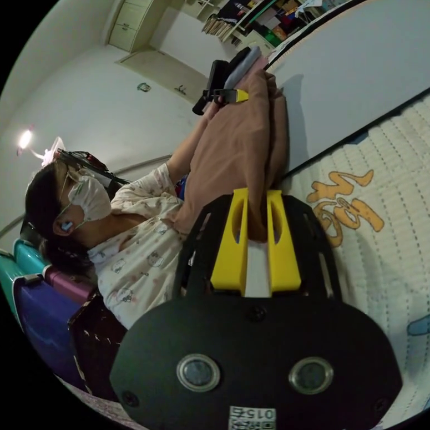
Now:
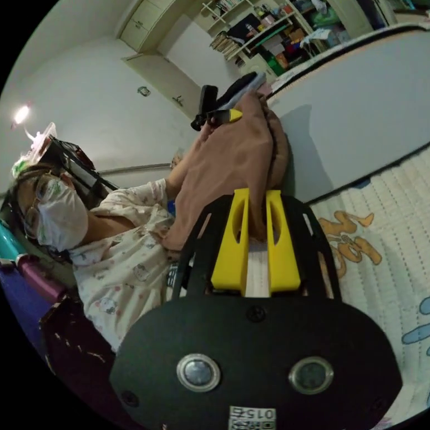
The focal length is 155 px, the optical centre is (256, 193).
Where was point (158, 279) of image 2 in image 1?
[173, 262]
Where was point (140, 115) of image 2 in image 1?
[144, 111]
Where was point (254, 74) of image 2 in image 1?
[248, 49]
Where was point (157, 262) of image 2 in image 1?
[170, 246]
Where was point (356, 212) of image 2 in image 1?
[353, 170]
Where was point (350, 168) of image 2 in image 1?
[344, 123]
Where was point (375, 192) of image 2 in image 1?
[374, 145]
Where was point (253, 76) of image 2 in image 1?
[247, 51]
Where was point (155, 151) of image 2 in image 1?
[165, 142]
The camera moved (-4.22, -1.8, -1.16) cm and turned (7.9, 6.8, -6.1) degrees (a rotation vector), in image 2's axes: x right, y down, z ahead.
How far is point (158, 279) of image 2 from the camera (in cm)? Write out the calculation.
Match in image 1: (173, 262)
Lens distortion: too large to triangulate
Estimated depth ≈ 34.9 cm
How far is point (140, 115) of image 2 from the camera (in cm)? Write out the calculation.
Match in image 1: (144, 111)
Lens distortion: too large to triangulate
Estimated depth ≈ 202.7 cm
